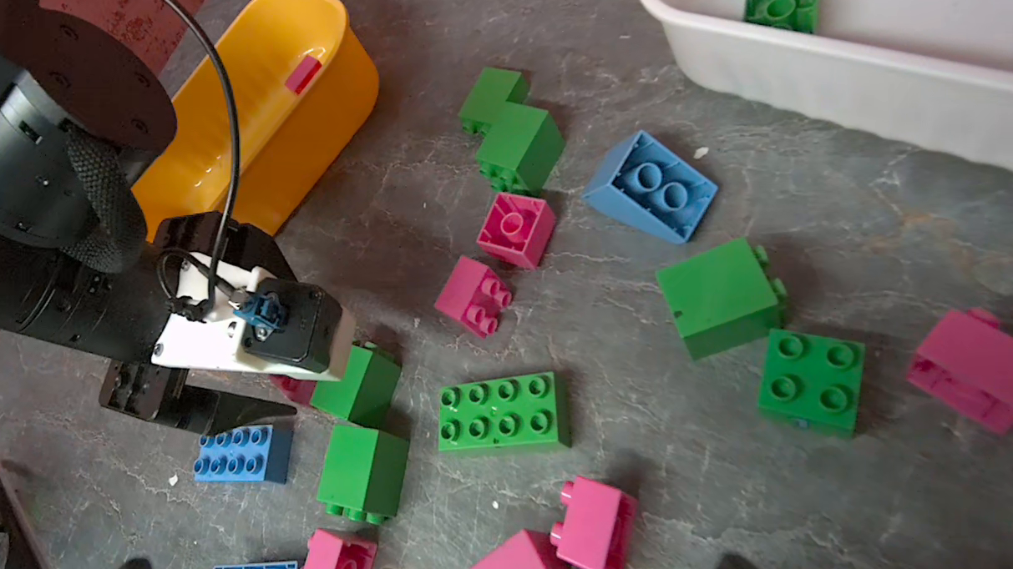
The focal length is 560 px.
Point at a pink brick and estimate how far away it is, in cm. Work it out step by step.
Pixel: (987, 374)
Endpoints: (961, 413), (1007, 333)
Span in pixels = sqrt((1007 - 961)^2 + (413 - 333)^2) = 92 px
Physical span: about 3.3 cm
Distance = focal length * physical span / span in pixels = 560 * 3.3 / 92 = 20.1 cm
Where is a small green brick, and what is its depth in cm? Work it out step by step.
Pixel: (814, 366)
Endpoints: (804, 428), (819, 336)
Span in pixels = sqrt((819 - 804)^2 + (428 - 336)^2) = 93 px
Physical span: about 3.4 cm
Distance = focal length * physical span / span in pixels = 560 * 3.4 / 93 = 20.5 cm
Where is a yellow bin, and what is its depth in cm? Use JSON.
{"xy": [296, 130], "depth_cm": 40.8}
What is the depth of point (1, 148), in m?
0.19
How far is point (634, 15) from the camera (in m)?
0.35
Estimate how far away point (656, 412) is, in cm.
25.9
